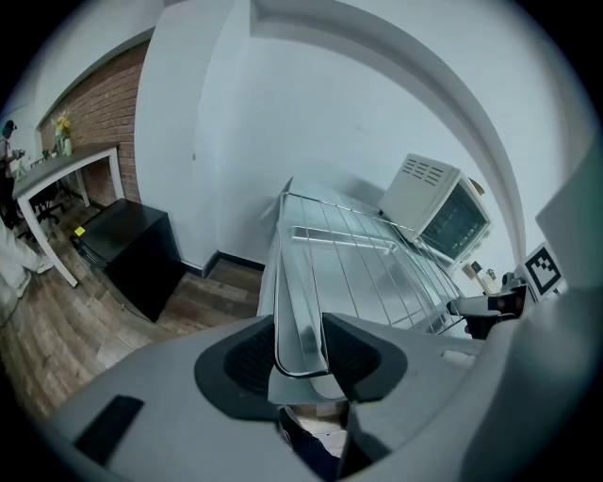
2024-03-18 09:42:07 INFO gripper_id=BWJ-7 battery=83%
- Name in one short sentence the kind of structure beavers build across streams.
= Beavers build dams across streams.
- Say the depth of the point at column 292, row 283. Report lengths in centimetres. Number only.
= 15
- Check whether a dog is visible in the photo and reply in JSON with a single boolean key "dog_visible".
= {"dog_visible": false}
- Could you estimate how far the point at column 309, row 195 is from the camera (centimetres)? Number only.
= 42
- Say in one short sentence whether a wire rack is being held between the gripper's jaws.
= Yes, the gripper is holding a wire rack.
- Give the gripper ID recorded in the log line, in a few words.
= Gripper ID BWJ-7
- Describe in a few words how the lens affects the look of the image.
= Fisheye distortion with dark corners
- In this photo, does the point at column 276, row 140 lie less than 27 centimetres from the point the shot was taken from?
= No
